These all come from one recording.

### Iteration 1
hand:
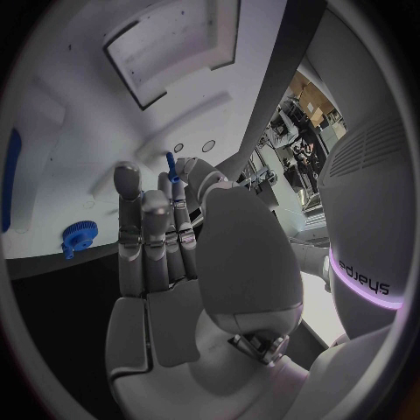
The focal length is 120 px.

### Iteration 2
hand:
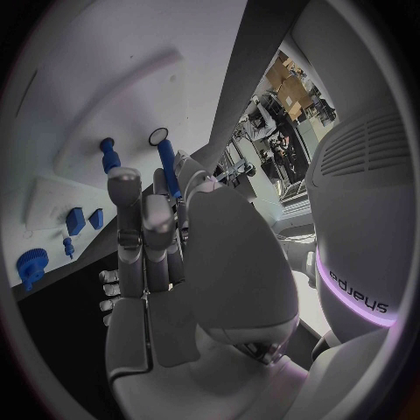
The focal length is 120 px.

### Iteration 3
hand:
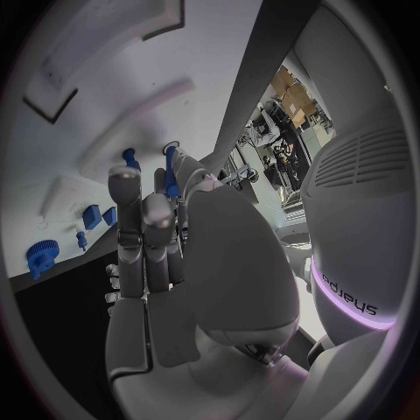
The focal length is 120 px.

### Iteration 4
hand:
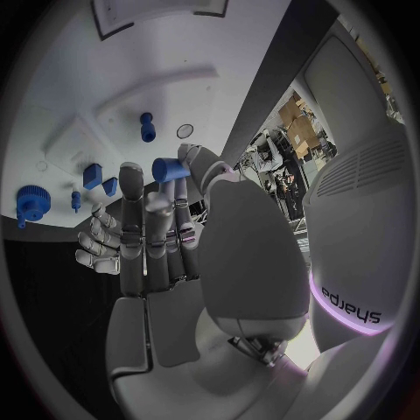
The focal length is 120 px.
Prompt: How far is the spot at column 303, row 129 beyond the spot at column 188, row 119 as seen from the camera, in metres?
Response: Approximately 1.2 m.

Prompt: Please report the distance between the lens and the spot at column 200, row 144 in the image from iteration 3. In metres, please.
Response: Roughly 0.2 m from the viewpoint.

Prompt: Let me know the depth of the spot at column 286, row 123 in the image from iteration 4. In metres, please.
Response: I'd say 1.6 m.

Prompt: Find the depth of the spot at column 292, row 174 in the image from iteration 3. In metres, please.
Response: 2.1 m or so.

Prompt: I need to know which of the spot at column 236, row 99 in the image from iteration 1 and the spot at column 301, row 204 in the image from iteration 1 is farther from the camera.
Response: The spot at column 301, row 204 in the image from iteration 1 is the more distant one.

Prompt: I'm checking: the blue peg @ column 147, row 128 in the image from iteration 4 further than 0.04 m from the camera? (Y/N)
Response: Y

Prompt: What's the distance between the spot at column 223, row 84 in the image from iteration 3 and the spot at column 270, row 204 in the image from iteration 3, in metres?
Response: It's about 3.9 m.

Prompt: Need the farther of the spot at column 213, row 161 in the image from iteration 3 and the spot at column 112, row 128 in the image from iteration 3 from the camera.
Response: The spot at column 213, row 161 in the image from iteration 3 is further away.

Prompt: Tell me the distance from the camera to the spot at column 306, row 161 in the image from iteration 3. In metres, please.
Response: 1.9 m.

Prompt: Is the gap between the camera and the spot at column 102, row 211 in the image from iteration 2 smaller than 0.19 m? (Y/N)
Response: Y

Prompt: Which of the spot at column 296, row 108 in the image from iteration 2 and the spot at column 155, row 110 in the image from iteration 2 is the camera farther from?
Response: The spot at column 296, row 108 in the image from iteration 2 is deeper.

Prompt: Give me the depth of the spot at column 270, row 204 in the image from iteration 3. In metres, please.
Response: Looks like 3.4 m.

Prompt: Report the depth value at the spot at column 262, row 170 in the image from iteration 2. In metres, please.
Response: The depth is 3.1 m.

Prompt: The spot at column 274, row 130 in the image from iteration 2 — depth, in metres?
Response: The depth is 2.0 m.

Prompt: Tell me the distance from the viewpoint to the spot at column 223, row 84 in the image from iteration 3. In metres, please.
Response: The depth is 0.1 m.

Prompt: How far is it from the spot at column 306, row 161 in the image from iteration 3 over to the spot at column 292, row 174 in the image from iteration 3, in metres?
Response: 0.4 m

